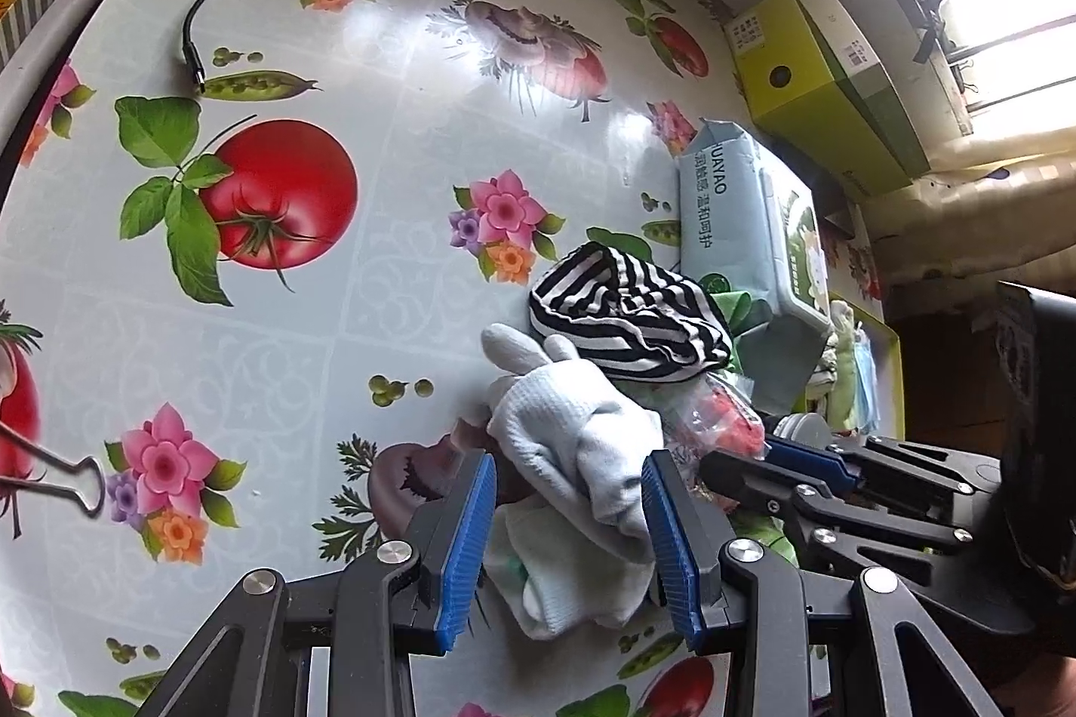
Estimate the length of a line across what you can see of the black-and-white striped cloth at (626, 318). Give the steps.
Physical span ≈ 9.5 cm
Opposite edges: (538, 283), (729, 359)
Apparent span = √((729 - 538)² + (359 - 283)²) = 206 px
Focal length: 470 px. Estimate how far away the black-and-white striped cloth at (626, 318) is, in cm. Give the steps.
Distance from the camera = focal length × physical span / apparent span = 470 × 9.5 / 206 = 21.7 cm
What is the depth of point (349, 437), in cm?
16.0
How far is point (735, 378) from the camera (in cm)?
21.2
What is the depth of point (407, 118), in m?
0.189
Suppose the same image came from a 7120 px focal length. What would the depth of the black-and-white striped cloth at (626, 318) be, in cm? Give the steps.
Distance from the camera = focal length × physical span / apparent span = 7120 × 9.5 / 206 = 328.3 cm
